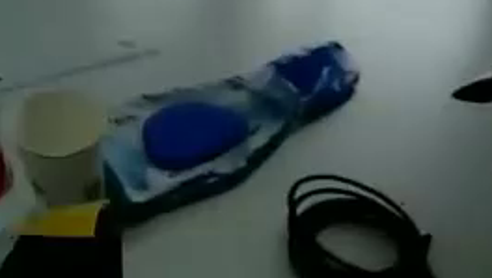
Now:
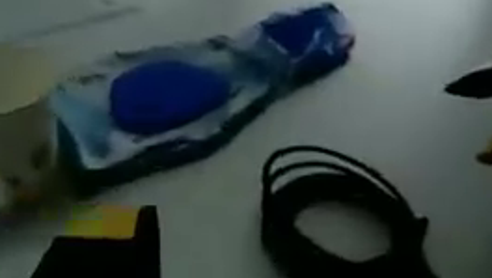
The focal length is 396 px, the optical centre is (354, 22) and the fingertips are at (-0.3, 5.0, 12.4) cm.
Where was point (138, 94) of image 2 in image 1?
[168, 133]
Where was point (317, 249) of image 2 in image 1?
[338, 261]
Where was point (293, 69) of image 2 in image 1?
[303, 107]
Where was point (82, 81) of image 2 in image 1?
[117, 122]
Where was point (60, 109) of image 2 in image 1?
[105, 150]
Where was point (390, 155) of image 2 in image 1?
[394, 179]
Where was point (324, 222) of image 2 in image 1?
[341, 240]
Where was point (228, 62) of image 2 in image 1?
[246, 101]
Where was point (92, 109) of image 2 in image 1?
[129, 148]
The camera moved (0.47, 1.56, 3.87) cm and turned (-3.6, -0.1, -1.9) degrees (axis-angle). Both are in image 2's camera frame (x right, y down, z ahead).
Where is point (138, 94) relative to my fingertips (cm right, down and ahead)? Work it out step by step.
Match in image 1: (168, 133)
Lens distortion: too large to triangulate
Depth by eye ≈ 27.5 cm
Right of the camera ≈ -16.9 cm
Down from the camera ≈ 5.7 cm
From the fingertips = (right, down, depth) − fingertips = (-16.9, 5.7, 27.5) − (-0.3, 5.0, 12.4) = (-16.6, 0.7, 15.1) cm
Between the fingers? no
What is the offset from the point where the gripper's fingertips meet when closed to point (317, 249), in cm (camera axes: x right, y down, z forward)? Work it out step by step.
Match in image 1: (338, 261)
Lens distortion: too large to triangulate
Depth by eye ≈ 20.4 cm
Right of the camera ≈ -2.1 cm
Down from the camera ≈ 13.3 cm
From the fingertips = (right, down, depth) − fingertips = (-2.1, 13.3, 20.4) − (-0.3, 5.0, 12.4) = (-1.8, 8.3, 8.0) cm
Between the fingers? no
